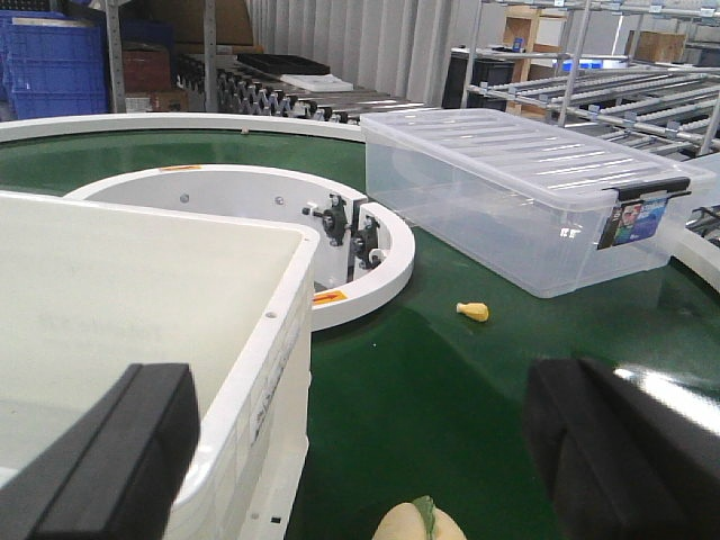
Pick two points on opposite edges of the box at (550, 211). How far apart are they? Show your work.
Physical size ≈ 59.9 cm
Opposite edges: (367, 160), (671, 246)
Size in pixels = √((671 − 367)² + (246 − 160)²) = 316 px
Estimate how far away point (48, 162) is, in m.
1.280
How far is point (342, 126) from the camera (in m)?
1.722
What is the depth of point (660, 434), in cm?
8.8
